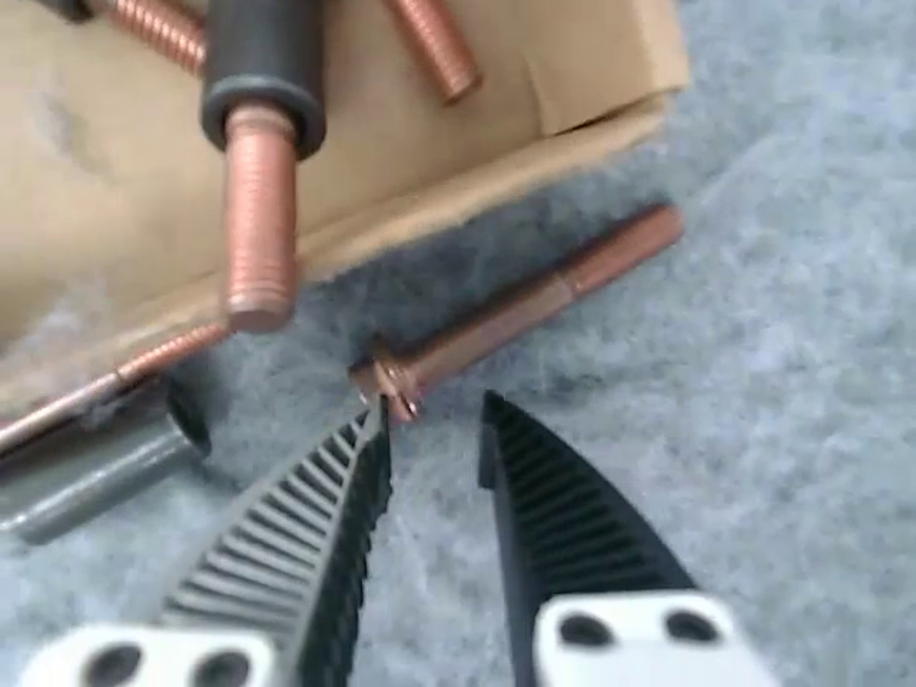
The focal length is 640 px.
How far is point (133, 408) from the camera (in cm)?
11.4
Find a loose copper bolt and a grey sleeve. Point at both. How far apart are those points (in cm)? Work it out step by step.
Loose copper bolt: pixel (515, 307), depth ≈ 12.7 cm
Grey sleeve: pixel (86, 458), depth ≈ 11.2 cm
Difference across the image ≈ 8.1 cm
Depth difference = 12.7 - 11.2 = 1.5 cm
Total distance = √(difference across the image² + depth difference²) = √(8.1² + 1.5²) = 8.2 cm
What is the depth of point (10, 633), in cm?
12.6
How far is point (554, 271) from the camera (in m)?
0.129
